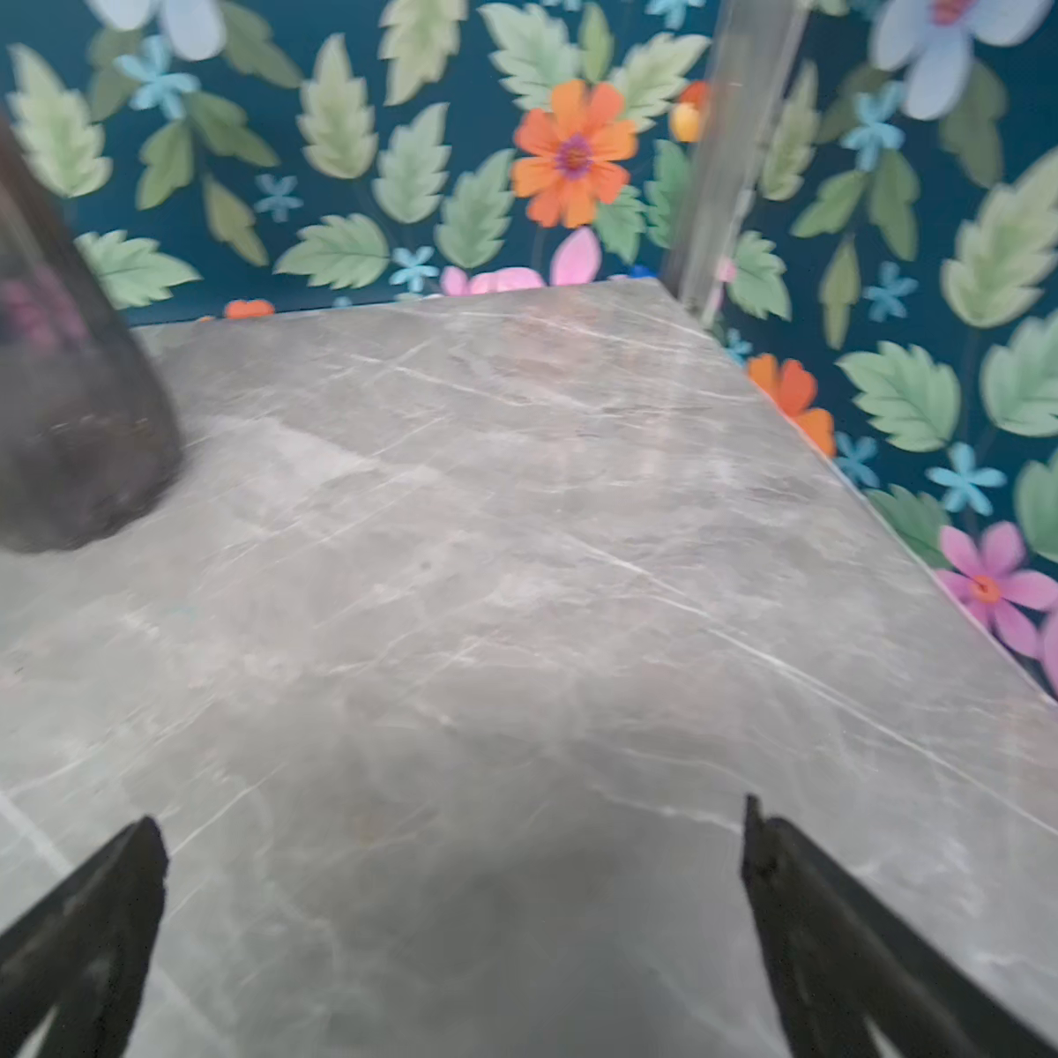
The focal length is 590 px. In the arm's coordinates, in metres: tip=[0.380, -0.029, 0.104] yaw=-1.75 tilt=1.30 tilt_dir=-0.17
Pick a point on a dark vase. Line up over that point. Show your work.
Dark vase: pixel (19, 391)
Where the gripper would land: (459, 992)
Gap right in the picture ≈ -0.160 m
Gap up in the picture ≈ 0.157 m
Picture right, in the arm's axes = (cos(yaw), sin(yaw)) = (cos(-1.75), sin(-1.75)) = (-0.178, -0.984)
Picture up, in the arm's axes = (-sin(yaw), cos(yaw)) = (0.984, -0.178)
Move = gap right × picture right + gap up × picture up = -0.160 × (-0.178, -0.984) + 0.157 × (0.984, -0.178) = (0.183, 0.129) m
Goal = tip + move = (0.380, -0.029) + (0.183, 0.129) = (0.563, 0.100) m
Length of the move = √(0.183² + 0.129²) = 0.224 m
Lined up before the move (within 0.02 m)? 0.224 ≥ 0.02, so no
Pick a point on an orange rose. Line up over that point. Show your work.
Orange rose: pixel (577, 137)
Where the gripper would land: (459, 992)
Gap right in the picture ≈ 0.091 m
Gap up in the picture ≈ 0.430 m
Picture right, in the arm's axes = (cos(yaw), sin(yaw)) = (cos(-1.75), sin(-1.75)) = (-0.178, -0.984)
Picture up, in the arm's axes = (-sin(yaw), cos(yaw)) = (0.984, -0.178)
Move = gap right × picture right + gap up × picture up = 0.091 × (-0.178, -0.984) + 0.430 × (0.984, -0.178) = (0.407, -0.166) m
Goal = tip + move = (0.380, -0.029) + (0.407, -0.166) = (0.787, -0.195) m
Length of the move = √(0.407² + (-0.166)²) = 0.440 m
Lined up before the move (within 0.02 m)? 0.440 ≥ 0.02, so no
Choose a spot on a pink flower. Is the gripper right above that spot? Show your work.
Pink flower: pixel (989, 582)
Where the gripper would land: (459, 992)
Gap right in the picture ≈ 0.263 m
Gap up in the picture ≈ 0.155 m
Picture right, in the arm's axes = (cos(yaw), sin(yaw)) = (cos(-1.75), sin(-1.75)) = (-0.178, -0.984)
Picture up, in the arm's axes = (-sin(yaw), cos(yaw)) = (0.984, -0.178)
Move = gap right × picture right + gap up × picture up = 0.263 × (-0.178, -0.984) + 0.155 × (0.984, -0.178) = (0.106, -0.286) m
Goal = tip + move = (0.380, -0.029) + (0.106, -0.286) = (0.486, -0.315) m
Length of the move = √(0.106² + (-0.286)²) = 0.305 m
Lined up (within 0.02 m)? 0.305 ≥ 0.02, so no
